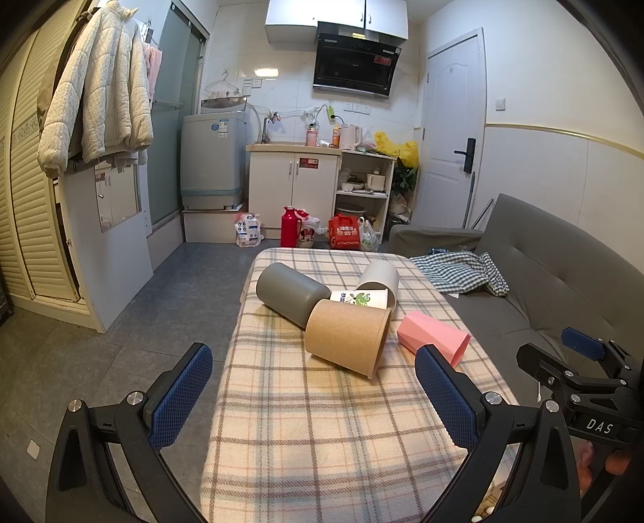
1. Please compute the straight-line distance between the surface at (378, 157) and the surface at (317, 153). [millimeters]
584 millimeters
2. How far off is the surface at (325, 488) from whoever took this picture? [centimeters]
Roughly 16.3 centimeters from the viewpoint.
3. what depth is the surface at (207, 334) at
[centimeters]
104.0 centimeters, roughly.
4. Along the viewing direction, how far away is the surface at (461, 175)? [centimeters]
Looks like 140.0 centimeters.
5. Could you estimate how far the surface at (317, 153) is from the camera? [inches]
Roughly 70.5 inches.
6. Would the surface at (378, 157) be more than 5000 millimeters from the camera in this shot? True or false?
false
